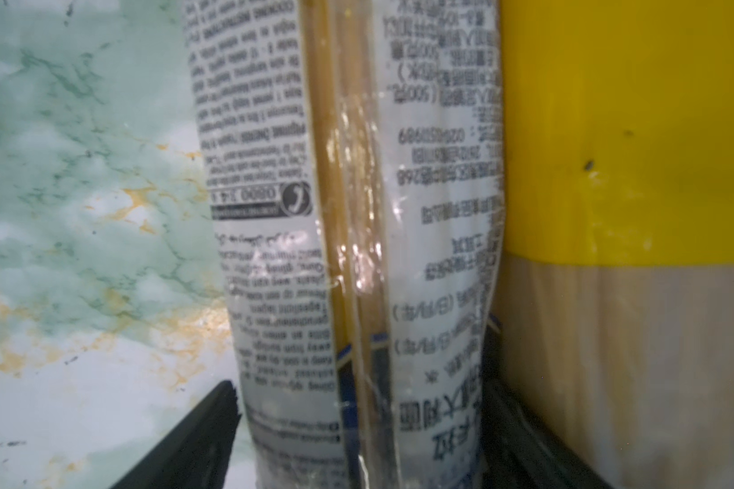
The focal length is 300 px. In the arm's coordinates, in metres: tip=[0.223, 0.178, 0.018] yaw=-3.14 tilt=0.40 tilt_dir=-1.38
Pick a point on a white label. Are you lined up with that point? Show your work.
White label: pixel (432, 3)
Spot straight below the gripper: (355, 382)
Error right in the picture ≈ 0.017 m
Error up in the picture ≈ 0.095 m
Picture right, in the arm's axes = (cos(yaw), sin(yaw)) = (cos(-3.14), sin(-3.14)) = (-1.000, -0.002)
Picture up, in the arm's axes = (-sin(yaw), cos(yaw)) = (0.002, -1.000)
Move = error right × picture right + error up × picture up = 0.017 × (-1.000, -0.002) + 0.095 × (0.002, -1.000) = (-0.017, -0.095) m
Target = tip + move = (0.223, 0.178) + (-0.017, -0.095) = (0.206, 0.083) m
Distance to move = √((-0.017)² + (-0.095)²) = 0.097 m
Lined up (within 0.02 m)? 0.097 ≥ 0.02, so no
